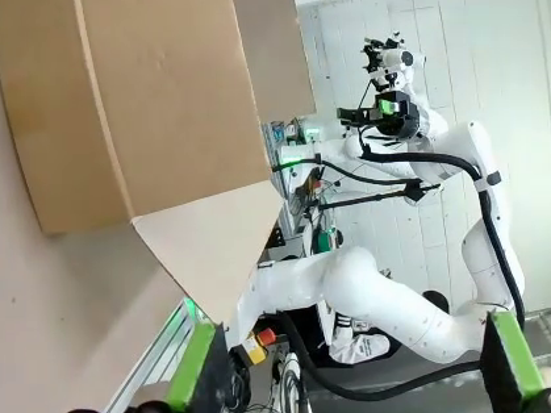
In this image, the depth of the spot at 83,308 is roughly 17.8 inches.
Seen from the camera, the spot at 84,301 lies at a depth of 18.1 inches.
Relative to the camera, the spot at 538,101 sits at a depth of 117.2 inches.
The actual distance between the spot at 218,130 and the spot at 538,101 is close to 129.9 inches.
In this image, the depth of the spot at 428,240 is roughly 132.9 inches.
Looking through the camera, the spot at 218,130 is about 14.9 inches away.
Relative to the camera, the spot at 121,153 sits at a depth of 14.7 inches.
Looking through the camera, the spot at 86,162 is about 14.7 inches away.
